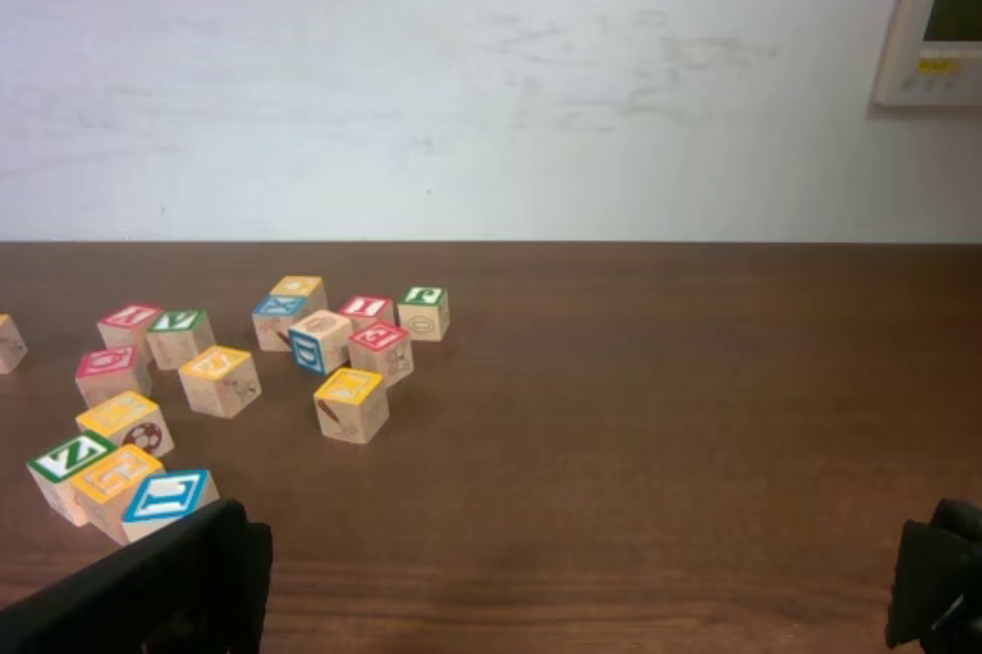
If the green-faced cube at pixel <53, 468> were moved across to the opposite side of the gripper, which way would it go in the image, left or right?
right
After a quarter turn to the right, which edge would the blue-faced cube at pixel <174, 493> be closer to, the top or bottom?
top
